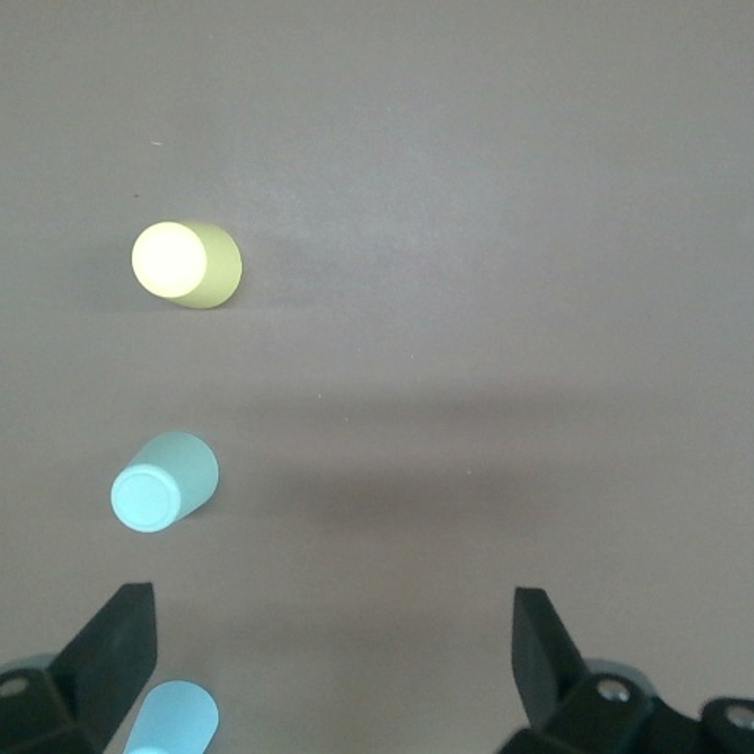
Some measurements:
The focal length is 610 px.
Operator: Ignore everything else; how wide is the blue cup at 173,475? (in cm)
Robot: Best guess: 6.4 centimetres.
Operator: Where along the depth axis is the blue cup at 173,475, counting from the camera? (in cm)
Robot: It's about 48.5 centimetres away.
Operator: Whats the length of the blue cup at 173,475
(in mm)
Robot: Estimated 97 millimetres.
